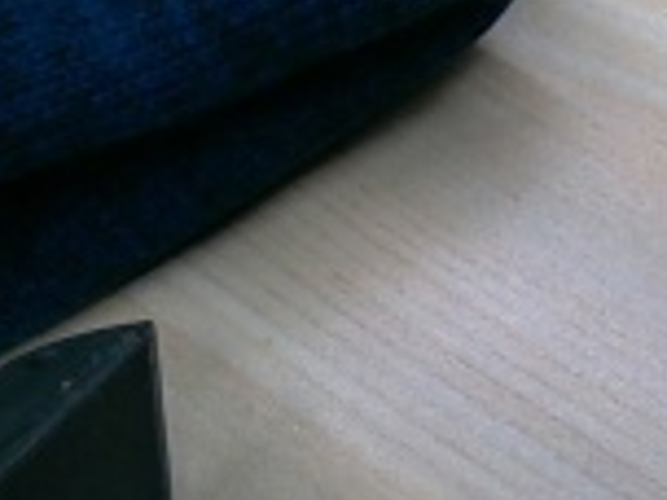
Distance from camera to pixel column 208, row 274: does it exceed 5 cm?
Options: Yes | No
Yes
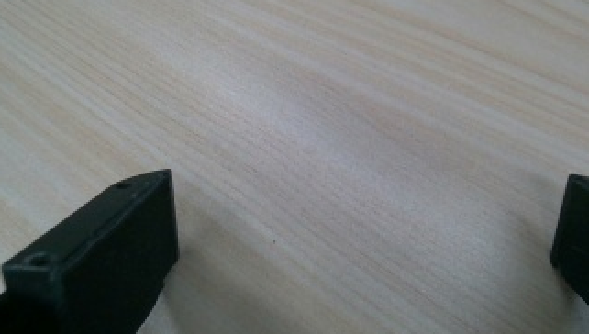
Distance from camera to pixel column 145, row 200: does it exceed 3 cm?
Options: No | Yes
Yes
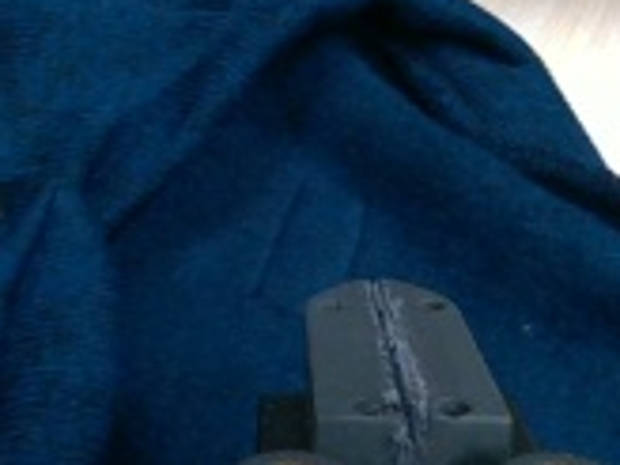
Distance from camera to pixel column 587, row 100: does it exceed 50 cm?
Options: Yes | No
No
